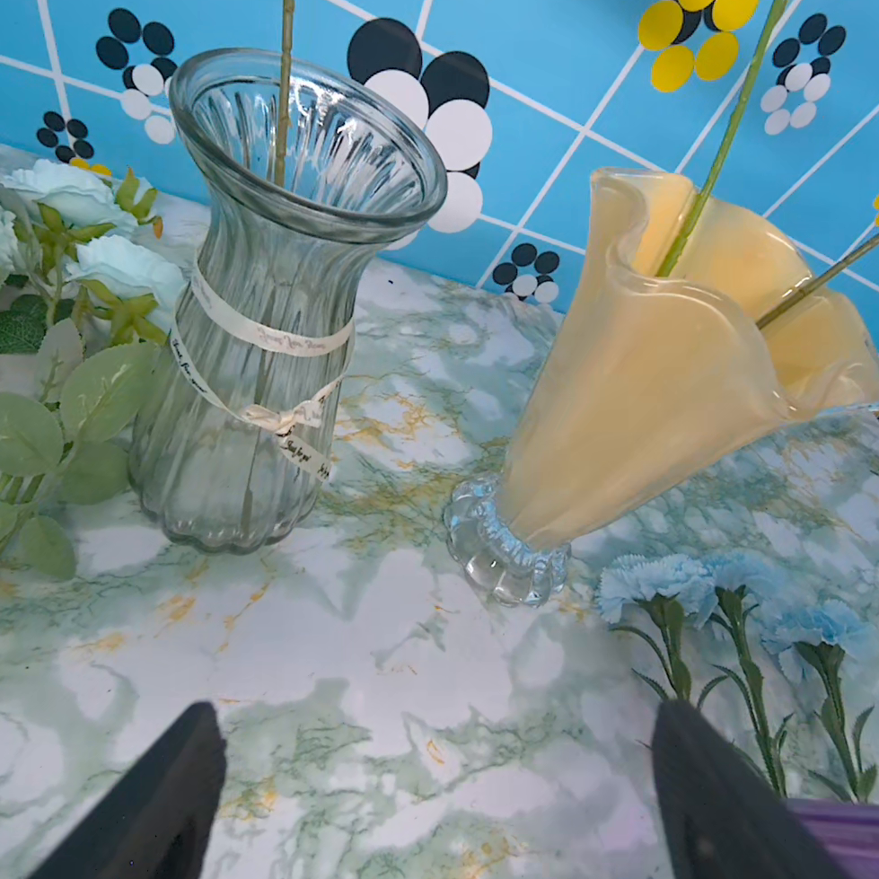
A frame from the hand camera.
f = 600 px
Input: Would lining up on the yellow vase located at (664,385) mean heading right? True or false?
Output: true
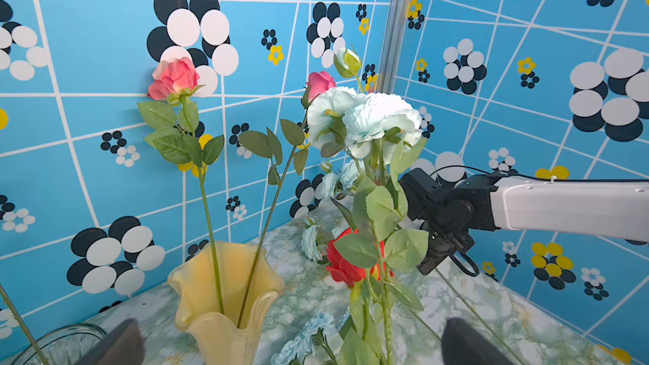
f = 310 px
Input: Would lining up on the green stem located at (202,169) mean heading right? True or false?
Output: false
